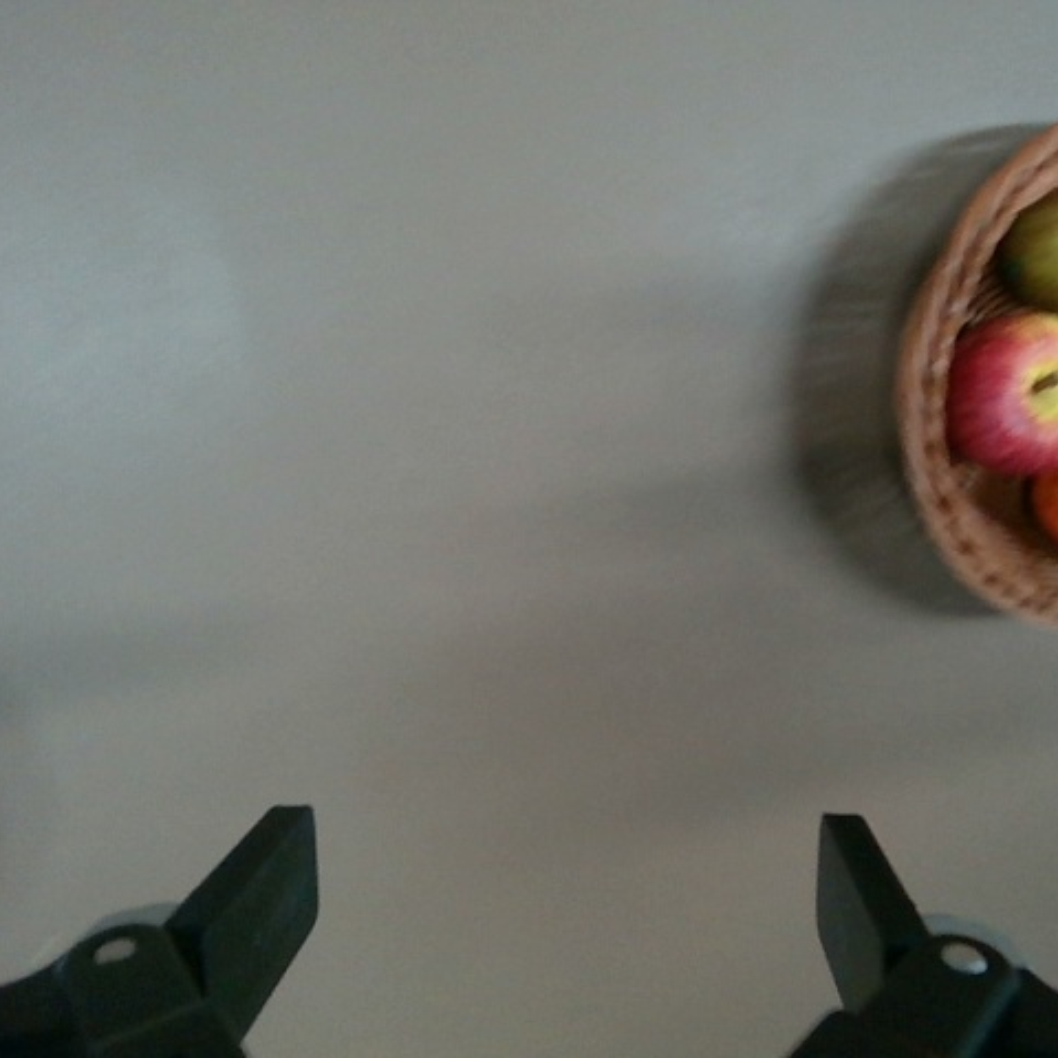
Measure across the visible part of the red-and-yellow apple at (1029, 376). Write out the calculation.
Real size ≈ 6.9 cm
Endpoints: (1022, 475), (1035, 312)
Apparent size = sqrt((1035 - 1022)^2 + (475 - 312)^2) = 164 px
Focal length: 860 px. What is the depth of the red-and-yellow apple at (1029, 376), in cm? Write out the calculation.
Depth = focal length * real size / apparent size = 860 * 6.9 / 164 = 36.2 cm
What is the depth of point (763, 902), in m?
0.482
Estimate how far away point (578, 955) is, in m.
0.465
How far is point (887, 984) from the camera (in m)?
0.102
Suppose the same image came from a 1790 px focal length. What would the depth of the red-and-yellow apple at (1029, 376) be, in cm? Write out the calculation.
Depth = focal length * real size / apparent size = 1790 * 6.9 / 164 = 75.3 cm
